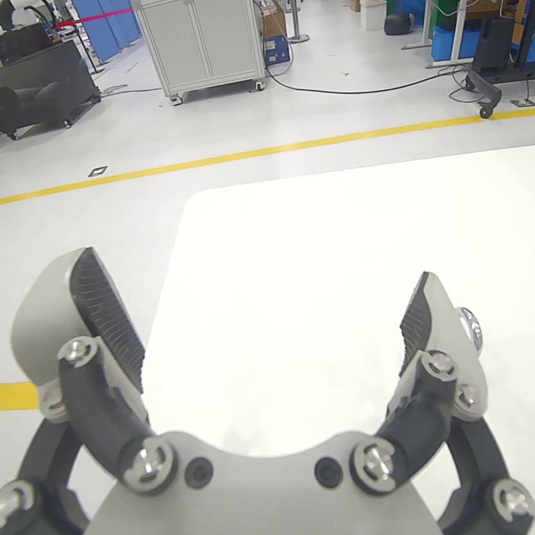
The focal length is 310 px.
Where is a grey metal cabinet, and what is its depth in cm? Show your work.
Position in the image: (202, 42)
Opposite edges: (149, 50), (258, 23)
Span in the image = √((258 − 149)² + (50 − 23)²) = 112 px
Real span ≈ 97.6 cm
Distance from the camera = focal length × real span / span in the image = 310 × 97.6 / 112 = 270.1 cm
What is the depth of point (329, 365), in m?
0.26
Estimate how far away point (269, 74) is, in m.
3.00
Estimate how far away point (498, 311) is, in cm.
26.7
